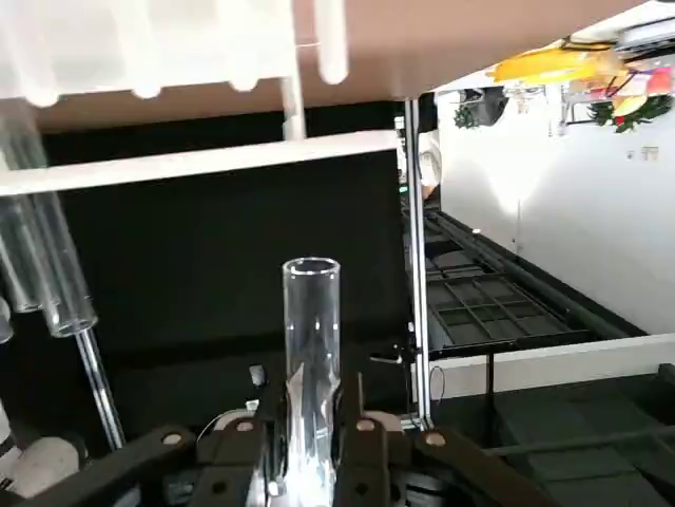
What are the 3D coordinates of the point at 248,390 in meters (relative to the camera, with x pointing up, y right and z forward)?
(-0.477, -0.332, 1.490)

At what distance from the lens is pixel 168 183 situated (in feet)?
4.150

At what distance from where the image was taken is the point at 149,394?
146.0 centimetres

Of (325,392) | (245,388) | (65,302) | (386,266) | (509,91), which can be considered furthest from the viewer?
(245,388)

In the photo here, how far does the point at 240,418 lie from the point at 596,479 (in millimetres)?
3618

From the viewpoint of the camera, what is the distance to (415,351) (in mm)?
1450

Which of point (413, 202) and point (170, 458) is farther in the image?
point (413, 202)

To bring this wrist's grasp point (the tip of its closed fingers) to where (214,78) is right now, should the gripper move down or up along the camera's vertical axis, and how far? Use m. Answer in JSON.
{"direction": "up", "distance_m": 0.121}

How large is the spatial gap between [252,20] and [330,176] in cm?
116.3

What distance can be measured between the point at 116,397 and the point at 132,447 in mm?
1604

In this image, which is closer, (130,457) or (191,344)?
(130,457)

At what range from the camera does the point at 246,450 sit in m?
0.098

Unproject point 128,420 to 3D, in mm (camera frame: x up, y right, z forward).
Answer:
(-586, -766, 1472)

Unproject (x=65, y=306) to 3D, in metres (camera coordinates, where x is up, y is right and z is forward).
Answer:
(-0.020, -0.114, 0.169)

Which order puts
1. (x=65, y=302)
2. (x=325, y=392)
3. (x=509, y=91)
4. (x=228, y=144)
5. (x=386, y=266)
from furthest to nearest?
(x=386, y=266), (x=228, y=144), (x=509, y=91), (x=65, y=302), (x=325, y=392)

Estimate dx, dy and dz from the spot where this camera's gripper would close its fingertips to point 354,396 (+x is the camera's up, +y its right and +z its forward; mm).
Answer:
(7, 13, -27)

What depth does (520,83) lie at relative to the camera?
82.0 cm

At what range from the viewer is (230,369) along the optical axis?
4.806 feet

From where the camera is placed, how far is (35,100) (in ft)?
0.480

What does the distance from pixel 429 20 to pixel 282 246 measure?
3.434ft

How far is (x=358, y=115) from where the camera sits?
1261 millimetres

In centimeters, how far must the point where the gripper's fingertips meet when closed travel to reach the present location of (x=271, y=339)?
133.2

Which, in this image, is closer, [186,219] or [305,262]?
[305,262]

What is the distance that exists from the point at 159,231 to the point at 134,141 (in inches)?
11.15

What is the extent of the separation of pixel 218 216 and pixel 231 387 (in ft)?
2.055

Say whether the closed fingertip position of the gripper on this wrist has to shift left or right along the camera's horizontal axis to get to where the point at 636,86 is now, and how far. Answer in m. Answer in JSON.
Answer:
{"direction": "right", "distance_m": 0.589}

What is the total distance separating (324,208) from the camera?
52.35 inches
